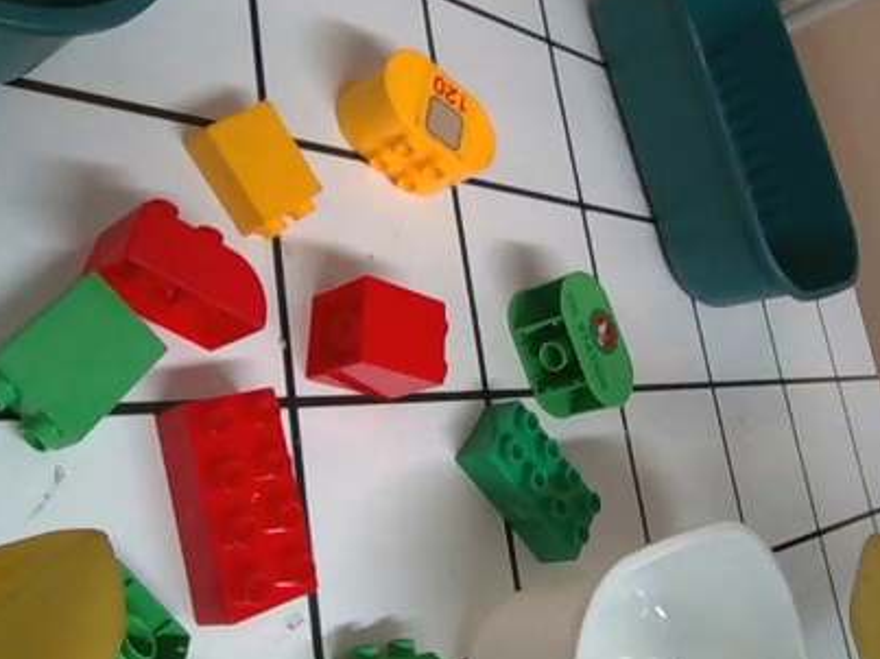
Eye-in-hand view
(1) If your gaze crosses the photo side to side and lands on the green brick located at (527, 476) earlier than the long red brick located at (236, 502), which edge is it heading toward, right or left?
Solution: left
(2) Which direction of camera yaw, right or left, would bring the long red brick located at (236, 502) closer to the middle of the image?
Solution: left
